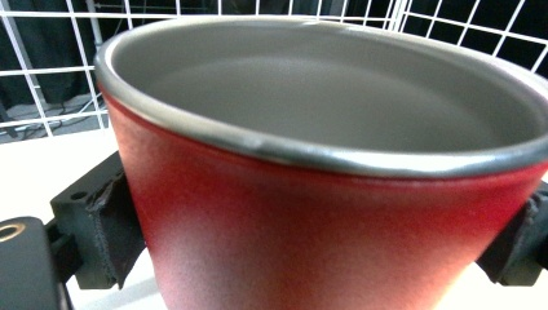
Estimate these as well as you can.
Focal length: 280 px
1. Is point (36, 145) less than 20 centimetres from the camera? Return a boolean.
False
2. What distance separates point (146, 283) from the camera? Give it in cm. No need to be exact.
It's roughly 15 centimetres from the lens.
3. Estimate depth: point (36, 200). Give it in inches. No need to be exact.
Point (36, 200) sits about 9 inches away.
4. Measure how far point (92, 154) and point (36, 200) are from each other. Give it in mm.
approx 68 millimetres
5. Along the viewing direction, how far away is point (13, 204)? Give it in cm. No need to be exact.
I'd estimate 21 centimetres.
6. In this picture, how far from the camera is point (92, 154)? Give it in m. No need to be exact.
Point (92, 154) sits about 0.27 metres away.
